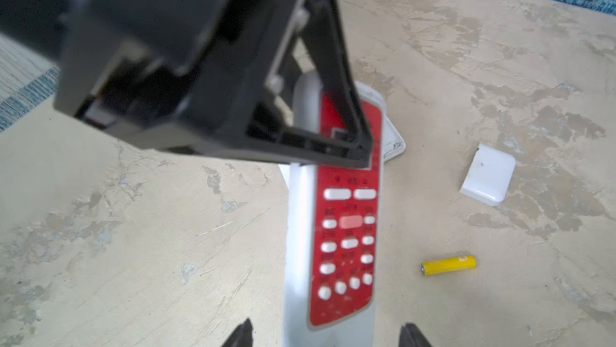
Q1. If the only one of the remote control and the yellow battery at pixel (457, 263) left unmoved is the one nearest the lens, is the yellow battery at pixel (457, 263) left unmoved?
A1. No

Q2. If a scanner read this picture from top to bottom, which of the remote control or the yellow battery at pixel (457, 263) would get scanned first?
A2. The remote control

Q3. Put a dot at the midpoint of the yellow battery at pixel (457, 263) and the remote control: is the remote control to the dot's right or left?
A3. Left

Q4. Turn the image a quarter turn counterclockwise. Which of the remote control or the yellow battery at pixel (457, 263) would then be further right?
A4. The yellow battery

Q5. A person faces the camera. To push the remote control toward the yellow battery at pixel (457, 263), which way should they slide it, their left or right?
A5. Left

